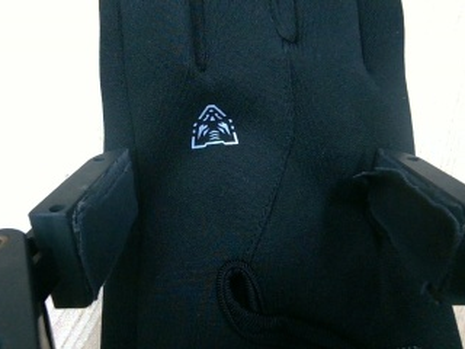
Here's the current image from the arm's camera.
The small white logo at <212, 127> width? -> around 1.3 centimetres
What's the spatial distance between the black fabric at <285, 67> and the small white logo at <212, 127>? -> around 3.1 centimetres
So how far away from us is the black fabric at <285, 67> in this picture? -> around 10.2 centimetres
